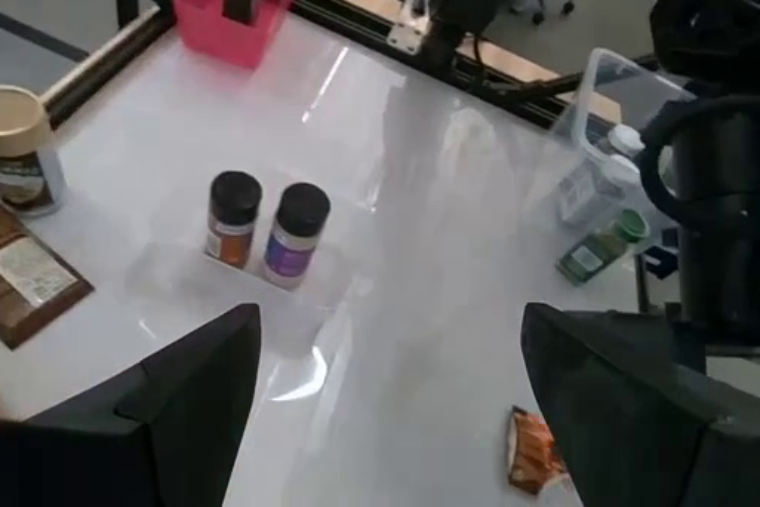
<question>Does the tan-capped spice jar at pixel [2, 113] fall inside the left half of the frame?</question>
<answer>yes</answer>
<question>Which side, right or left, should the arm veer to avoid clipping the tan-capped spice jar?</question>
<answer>right</answer>
